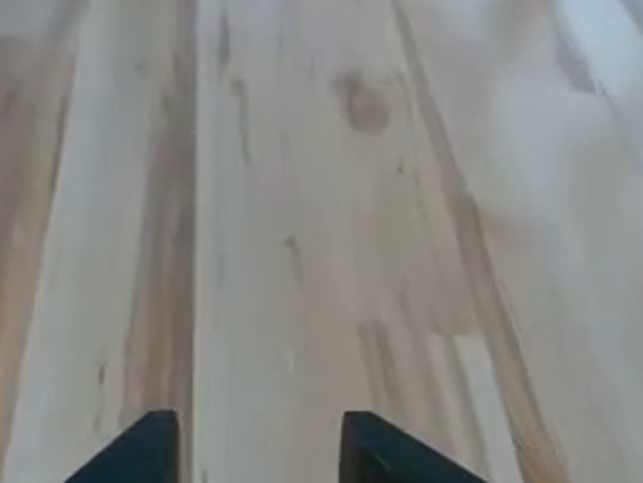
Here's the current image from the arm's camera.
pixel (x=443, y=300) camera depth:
257 millimeters
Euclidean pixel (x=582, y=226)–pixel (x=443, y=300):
76 millimeters
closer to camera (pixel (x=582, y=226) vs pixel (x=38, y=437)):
pixel (x=38, y=437)
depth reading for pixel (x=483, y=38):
386 millimeters
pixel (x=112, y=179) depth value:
252 millimeters
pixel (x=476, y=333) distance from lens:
251 millimeters
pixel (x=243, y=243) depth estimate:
249 millimeters
